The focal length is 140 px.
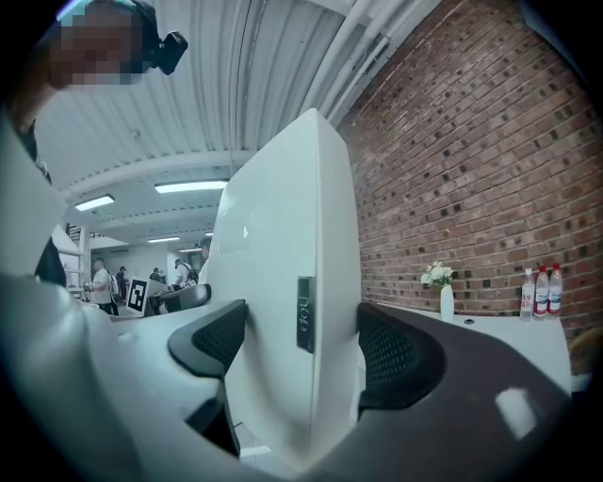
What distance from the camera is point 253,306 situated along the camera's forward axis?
90mm

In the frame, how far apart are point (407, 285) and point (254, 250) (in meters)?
1.117

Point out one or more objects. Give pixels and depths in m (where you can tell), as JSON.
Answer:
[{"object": "box", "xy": [283, 312], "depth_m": 0.072}, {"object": "table", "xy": [510, 337]}]

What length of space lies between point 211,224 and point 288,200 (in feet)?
16.456

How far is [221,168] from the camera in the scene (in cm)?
213.9

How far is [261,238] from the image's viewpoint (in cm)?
9.6

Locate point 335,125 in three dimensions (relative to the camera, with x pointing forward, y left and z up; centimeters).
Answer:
(130.3, -38.4, 121.7)

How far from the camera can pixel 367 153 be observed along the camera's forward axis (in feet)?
3.374

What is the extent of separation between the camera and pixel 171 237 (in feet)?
12.091

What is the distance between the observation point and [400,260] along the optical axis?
0.880 meters

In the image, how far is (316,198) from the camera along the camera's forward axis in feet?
0.238

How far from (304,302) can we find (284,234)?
0.039 metres

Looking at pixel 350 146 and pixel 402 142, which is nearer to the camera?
pixel 402 142

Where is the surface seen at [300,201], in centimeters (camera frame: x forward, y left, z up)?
(7.9, 0.0, 2.0)

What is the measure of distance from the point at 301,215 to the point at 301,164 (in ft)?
0.116

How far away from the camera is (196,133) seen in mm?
1338

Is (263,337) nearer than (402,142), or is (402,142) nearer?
(263,337)

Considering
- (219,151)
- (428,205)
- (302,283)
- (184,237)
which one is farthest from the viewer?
(184,237)
